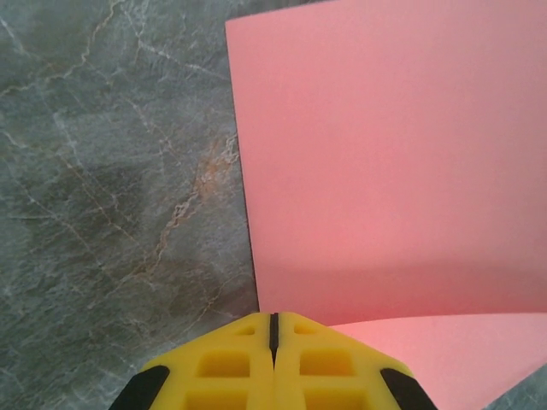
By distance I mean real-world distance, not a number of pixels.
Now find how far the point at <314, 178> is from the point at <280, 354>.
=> 7.0 centimetres.
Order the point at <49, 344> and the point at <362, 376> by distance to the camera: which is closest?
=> The point at <362, 376>.
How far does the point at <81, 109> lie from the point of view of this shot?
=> 9.3 centimetres.
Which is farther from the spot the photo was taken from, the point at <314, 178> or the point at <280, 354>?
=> The point at <314, 178>.
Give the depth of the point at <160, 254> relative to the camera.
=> 10.4 centimetres.
